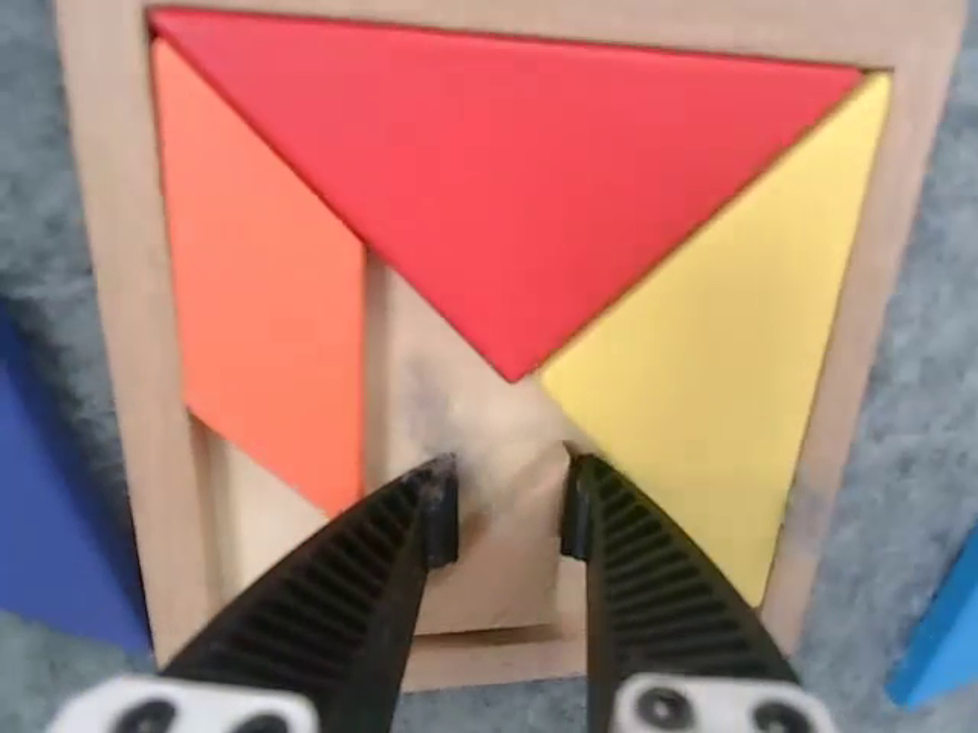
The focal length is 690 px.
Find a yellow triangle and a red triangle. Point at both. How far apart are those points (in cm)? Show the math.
Yellow triangle: at (691, 381), depth: about 12.2 cm
Red triangle: at (521, 174), depth: about 10.4 cm
Difference in the image plane: about 4.4 cm
Depth difference = 12.2 - 10.4 = 1.8 cm
Total distance = sqrt(difference in the image plane^2 + depth difference^2) = sqrt(4.4^2 + 1.8^2) = 4.8 cm
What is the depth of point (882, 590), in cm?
16.5
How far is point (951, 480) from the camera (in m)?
0.158
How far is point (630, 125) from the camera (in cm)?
10.5
